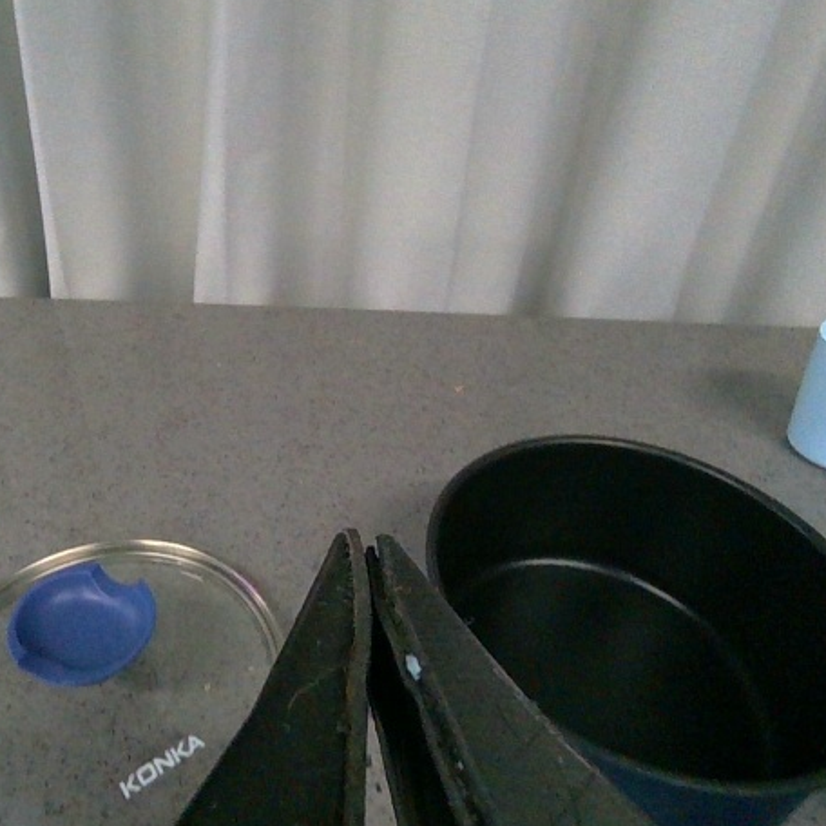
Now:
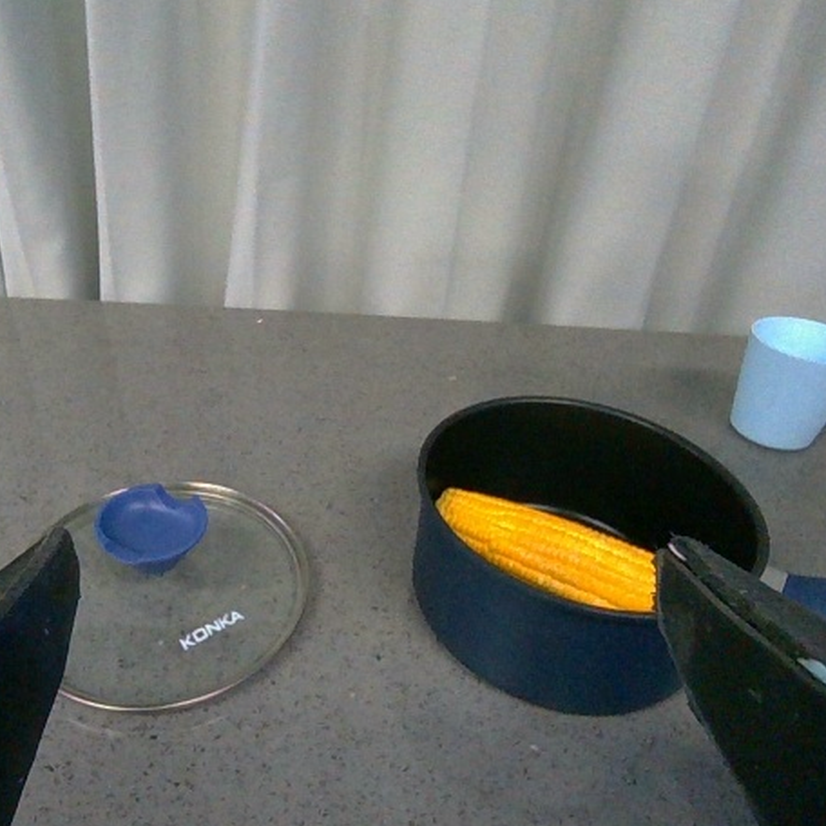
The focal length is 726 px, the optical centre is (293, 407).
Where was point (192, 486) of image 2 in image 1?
[147, 545]
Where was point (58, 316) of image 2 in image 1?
[0, 318]
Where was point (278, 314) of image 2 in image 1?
[254, 311]
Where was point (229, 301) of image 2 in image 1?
[198, 293]
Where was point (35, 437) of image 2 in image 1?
out of view
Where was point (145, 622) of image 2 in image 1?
[81, 745]
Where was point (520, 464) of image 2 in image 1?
[551, 515]
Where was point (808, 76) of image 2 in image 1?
out of view
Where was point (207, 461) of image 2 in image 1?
[167, 506]
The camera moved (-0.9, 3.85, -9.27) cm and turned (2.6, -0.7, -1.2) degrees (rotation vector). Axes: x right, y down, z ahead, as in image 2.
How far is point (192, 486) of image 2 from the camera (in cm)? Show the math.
Match in image 1: (147, 545)
Lens distortion: small
Without the rotation = (147, 545) rotated by (-2.6, 0.7, 1.2) degrees = (152, 576)
Parallax in y = 576 − 486 = 90 px
Pixels from centre = 576 − 407 = 169 px
Depth = (focal length × move down − pixels from centre × move ahead) / parallax = (726 × 3.85 − 169 × (-9.27)) / 90 = (2795.1 − (-1566.63)) / 90 = 4361.73 / 90 = 48.5 cm
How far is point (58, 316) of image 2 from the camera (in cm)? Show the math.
Match in image 1: (0, 318)
Lens distortion: small
Without the rotation = (0, 318) rotated by (-2.6, 0.7, 1.2) degrees = (13, 346)
Parallax in x = 13 − 58 = -45 px
Pixels from centre = 13 − 293 = -280 px
Depth = (focal length × move right − pixels from centre × move ahead) / parallax = (726 × (-0.9) − (-280) × (-9.27)) / (-45) = (-653.4 − 2595.6) / (-45) = -3249 / (-45) = 72.2 cm
